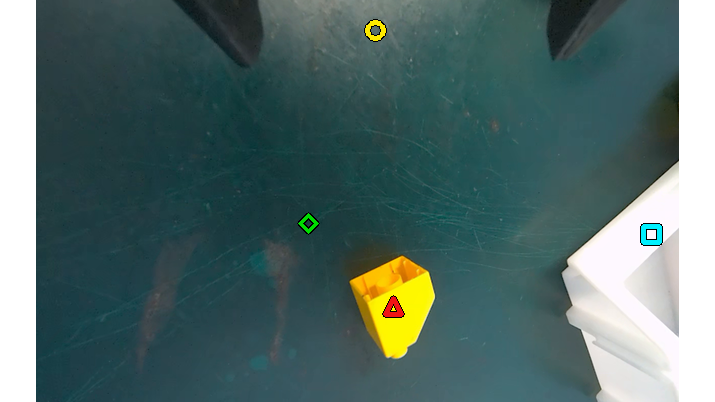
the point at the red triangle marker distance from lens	152 mm
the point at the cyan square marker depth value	183 mm
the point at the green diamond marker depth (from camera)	169 mm
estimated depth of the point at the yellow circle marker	168 mm
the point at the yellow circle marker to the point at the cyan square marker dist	196 mm
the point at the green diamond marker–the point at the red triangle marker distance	54 mm
